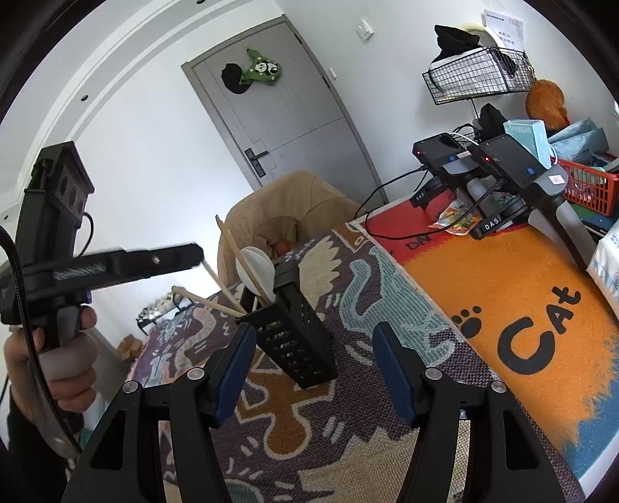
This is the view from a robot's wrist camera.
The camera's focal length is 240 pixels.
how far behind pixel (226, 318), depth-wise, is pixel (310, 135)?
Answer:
My estimate is 103.4 centimetres.
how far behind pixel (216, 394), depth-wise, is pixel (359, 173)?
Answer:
by 160.6 centimetres
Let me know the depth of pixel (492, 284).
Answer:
Roughly 22.7 centimetres from the viewpoint.
